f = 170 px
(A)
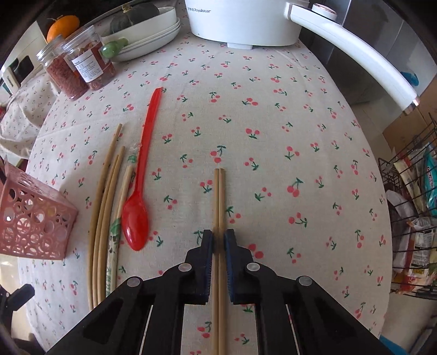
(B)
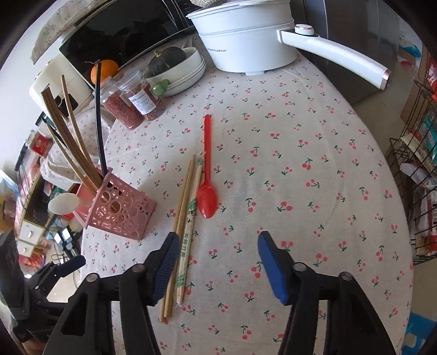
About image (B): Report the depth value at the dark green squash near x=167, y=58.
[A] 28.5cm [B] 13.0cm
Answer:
[A] 28.5cm
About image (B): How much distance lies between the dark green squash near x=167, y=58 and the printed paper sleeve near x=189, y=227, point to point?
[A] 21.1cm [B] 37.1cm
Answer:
[B] 37.1cm
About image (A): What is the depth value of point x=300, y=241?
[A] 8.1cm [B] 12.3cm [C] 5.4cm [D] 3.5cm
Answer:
[B] 12.3cm
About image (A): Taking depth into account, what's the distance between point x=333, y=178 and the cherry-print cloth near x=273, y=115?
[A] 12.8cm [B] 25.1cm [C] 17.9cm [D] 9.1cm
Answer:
[D] 9.1cm
